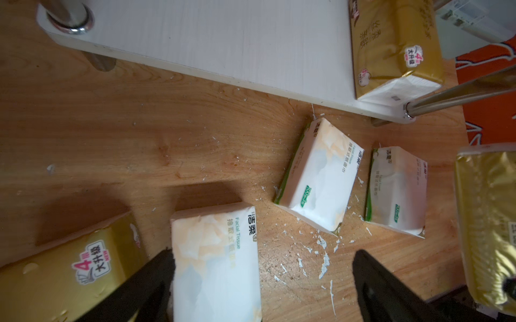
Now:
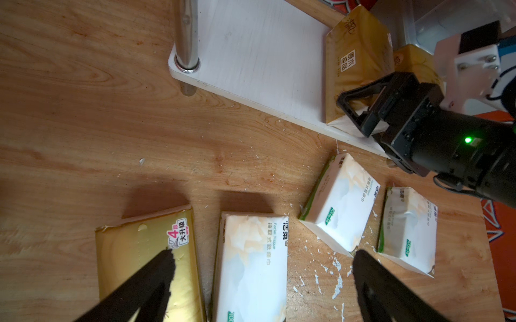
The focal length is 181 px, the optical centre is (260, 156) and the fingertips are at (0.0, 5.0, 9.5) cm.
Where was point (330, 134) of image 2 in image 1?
[300, 98]
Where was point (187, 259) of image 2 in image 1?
[110, 292]
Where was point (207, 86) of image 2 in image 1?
[112, 51]
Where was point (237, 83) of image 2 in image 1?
[159, 43]
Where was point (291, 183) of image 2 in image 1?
[260, 163]
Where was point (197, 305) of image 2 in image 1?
out of view
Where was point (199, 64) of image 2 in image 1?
[91, 20]
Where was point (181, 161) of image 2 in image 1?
[110, 160]
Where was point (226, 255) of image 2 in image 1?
[177, 268]
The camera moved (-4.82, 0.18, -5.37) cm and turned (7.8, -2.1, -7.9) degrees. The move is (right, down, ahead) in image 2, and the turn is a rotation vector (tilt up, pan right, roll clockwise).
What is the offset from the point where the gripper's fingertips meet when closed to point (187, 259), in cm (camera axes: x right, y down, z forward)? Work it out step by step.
Match in image 1: (110, 292)
Lens distortion: small
Corrected for the turn = (110, 292) rotated by (-7.8, 2.1, 7.9) degrees = (85, 305)
Shift in x = 85 − 187 = -102 px
Pixels from centre = 85 − 260 = -175 px
Depth = (focal length × move right − pixels from centre × move ahead) ÷ shift = (181 × (-4.82) − (-175) × (-5.37)) ÷ (-102) = (-872.42 − 939.75) ÷ (-102) = -1812.17 ÷ (-102) = 17.8 cm
Right of the camera ≈ -7.2 cm
Down from the camera ≈ 9.6 cm
From the fingertips = (right, down, depth) − fingertips = (-7.2, 9.6, 17.8) − (0.0, 5.0, 9.5) = (-7.2, 4.6, 8.3) cm
Between the fingers? no
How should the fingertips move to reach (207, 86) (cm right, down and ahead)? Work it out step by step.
Match in image 1: (112, 51)
Lens distortion: small
Corrected for the turn = (112, 51) rotated by (-7.8, 2.1, 7.9) degrees = (145, 67)
Shift in x = 145 − 207 = -62 px
Pixels from centre = 145 − 260 = -115 px
Depth = (focal length × move right − pixels from centre × move ahead) ÷ shift = (181 × (-4.82) − (-115) × (-5.37)) ÷ (-62) = (-872.42 − 617.55) ÷ (-62) = -1489.97 ÷ (-62) = 24.0 cm
Right of the camera ≈ -7.0 cm
Down from the camera ≈ -8.7 cm
From the fingertips = (right, down, depth) − fingertips = (-7.0, -8.7, 24.0) − (0.0, 5.0, 9.5) = (-7.0, -13.7, 14.5) cm
Between the fingers? no
